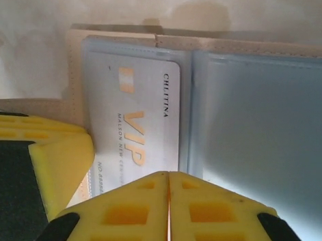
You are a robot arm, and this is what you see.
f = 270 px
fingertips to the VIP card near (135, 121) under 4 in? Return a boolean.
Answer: true
